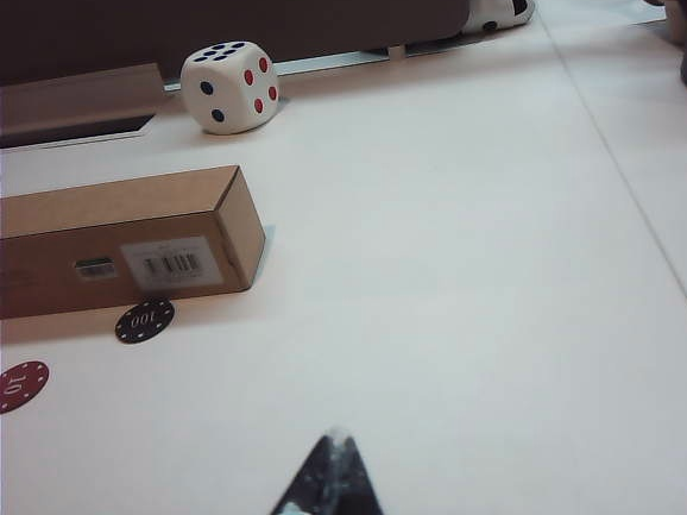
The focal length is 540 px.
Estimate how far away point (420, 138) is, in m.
0.53
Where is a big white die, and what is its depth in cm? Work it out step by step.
Pixel: (232, 87)
Edge pixels: (184, 103), (276, 72)
Size in the image = √((276 − 184)² + (103 − 72)²) = 97 px
Physical size ≈ 11.0 cm
Depth = focal length × physical size ÷ size in the image = 540 × 11.0 ÷ 97 = 61.2 cm
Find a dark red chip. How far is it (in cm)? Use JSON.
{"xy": [21, 385], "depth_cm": 33.6}
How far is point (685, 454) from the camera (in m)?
0.23
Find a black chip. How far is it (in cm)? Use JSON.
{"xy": [146, 320], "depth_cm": 36.7}
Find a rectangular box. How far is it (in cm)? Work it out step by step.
Pixel: (120, 243)
Edge pixels: (121, 181), (135, 301)
Size in the image = √((135 − 121)² + (301 − 181)²) = 121 px
Physical size ≈ 8.8 cm
Depth = focal length × physical size ÷ size in the image = 540 × 8.8 ÷ 121 = 39.3 cm
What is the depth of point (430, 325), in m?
0.32
